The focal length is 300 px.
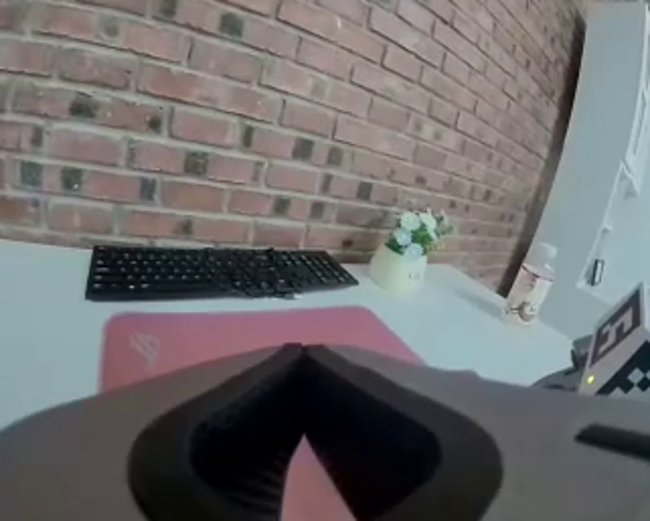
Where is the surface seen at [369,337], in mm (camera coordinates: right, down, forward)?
(67, 117, 463)

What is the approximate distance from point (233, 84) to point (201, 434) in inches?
19.84

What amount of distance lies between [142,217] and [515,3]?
1.183m

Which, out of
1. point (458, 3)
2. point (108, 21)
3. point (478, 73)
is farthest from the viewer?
point (478, 73)

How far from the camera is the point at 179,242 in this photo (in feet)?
1.675

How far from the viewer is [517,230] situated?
1225 mm

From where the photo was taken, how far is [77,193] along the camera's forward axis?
0.383 meters

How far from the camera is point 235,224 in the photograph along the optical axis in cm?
55.2

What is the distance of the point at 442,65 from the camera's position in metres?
0.624

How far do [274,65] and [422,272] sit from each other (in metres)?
0.511

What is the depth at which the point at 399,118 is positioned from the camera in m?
0.631

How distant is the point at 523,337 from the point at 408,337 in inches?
11.68

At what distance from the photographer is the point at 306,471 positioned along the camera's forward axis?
0.804 feet

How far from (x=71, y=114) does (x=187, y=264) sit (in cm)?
29.1

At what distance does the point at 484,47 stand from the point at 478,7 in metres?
0.115

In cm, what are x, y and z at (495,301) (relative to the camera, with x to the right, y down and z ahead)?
(42.9, 11.3, 73.7)

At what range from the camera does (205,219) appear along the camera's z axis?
0.517 meters

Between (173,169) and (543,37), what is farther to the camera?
(543,37)

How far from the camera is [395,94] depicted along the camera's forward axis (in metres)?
0.596

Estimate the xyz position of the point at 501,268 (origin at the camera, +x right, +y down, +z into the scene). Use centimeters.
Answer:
(78.8, 5.7, 129.0)

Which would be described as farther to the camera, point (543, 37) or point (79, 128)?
point (543, 37)

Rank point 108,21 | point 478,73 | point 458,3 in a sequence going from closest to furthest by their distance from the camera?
point 108,21 → point 458,3 → point 478,73

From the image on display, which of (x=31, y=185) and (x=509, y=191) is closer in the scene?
(x=31, y=185)
